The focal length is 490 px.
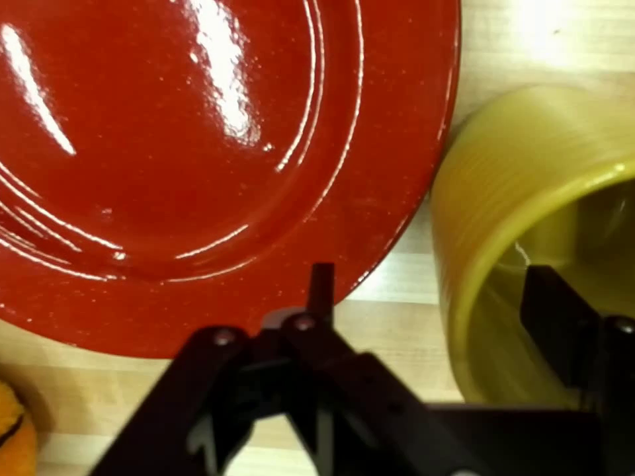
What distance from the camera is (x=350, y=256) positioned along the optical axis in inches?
7.87

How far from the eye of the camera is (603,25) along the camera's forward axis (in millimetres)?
171

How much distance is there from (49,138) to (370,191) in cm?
13.9

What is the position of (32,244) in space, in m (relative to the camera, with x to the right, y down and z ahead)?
(-0.128, 0.003, 0.228)

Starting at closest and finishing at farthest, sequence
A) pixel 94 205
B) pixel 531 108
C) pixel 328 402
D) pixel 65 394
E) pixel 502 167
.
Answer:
pixel 328 402 → pixel 502 167 → pixel 531 108 → pixel 94 205 → pixel 65 394

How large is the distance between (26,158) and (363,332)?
0.568ft

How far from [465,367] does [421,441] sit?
49 mm

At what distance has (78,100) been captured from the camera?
0.205 meters

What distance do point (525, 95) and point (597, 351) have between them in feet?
0.332

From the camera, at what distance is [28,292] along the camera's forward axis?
0.757 ft

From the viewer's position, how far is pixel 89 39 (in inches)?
7.66

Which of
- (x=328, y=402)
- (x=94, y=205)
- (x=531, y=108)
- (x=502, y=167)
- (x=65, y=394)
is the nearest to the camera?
(x=328, y=402)

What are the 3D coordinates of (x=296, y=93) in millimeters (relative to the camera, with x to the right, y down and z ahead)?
(-8, -57, 191)

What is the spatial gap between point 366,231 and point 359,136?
3.8 cm

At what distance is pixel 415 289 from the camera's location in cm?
23.1

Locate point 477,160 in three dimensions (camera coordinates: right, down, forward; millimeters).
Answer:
(49, -24, 145)

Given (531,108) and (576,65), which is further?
(576,65)

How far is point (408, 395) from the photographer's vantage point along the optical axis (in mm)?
88

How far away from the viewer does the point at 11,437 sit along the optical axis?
251mm

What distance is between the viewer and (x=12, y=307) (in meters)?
0.232

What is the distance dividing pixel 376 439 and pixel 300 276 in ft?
0.435

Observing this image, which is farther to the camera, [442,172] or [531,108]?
[442,172]

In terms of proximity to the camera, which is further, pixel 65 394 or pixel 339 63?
pixel 65 394
